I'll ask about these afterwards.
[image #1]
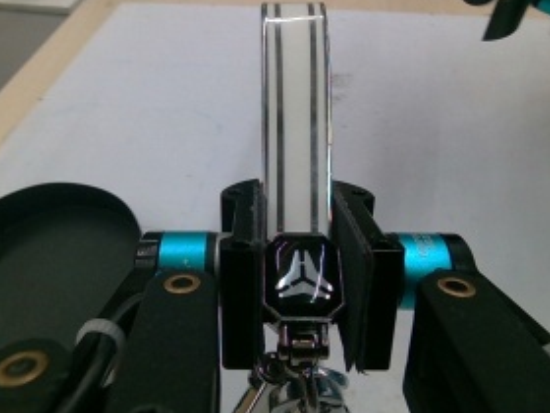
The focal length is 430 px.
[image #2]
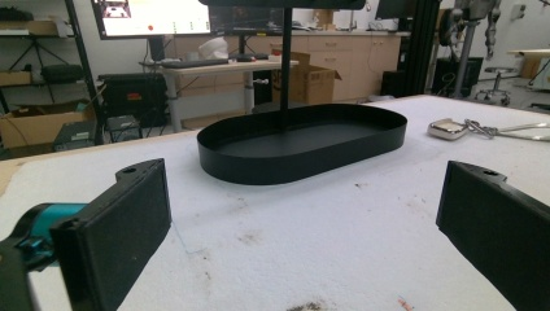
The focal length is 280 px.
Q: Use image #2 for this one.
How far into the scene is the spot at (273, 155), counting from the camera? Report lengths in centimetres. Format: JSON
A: {"result_cm": 35.0}
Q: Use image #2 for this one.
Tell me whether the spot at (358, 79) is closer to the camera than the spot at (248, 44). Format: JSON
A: {"result": false}
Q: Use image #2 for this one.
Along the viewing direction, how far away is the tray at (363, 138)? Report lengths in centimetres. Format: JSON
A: {"result_cm": 32.1}
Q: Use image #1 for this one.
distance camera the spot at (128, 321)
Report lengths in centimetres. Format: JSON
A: {"result_cm": 6.8}
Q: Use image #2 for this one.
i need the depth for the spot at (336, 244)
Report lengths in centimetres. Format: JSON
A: {"result_cm": 20.1}
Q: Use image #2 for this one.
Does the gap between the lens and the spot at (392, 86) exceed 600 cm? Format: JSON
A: {"result": false}
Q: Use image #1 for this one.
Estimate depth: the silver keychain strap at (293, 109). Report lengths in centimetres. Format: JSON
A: {"result_cm": 9.6}
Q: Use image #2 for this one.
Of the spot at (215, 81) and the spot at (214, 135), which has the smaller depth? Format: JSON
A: {"result": "spot at (214, 135)"}
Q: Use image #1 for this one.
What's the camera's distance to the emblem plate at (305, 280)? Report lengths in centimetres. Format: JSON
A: {"result_cm": 8.7}
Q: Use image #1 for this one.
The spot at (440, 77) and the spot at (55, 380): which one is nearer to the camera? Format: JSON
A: {"result": "spot at (55, 380)"}
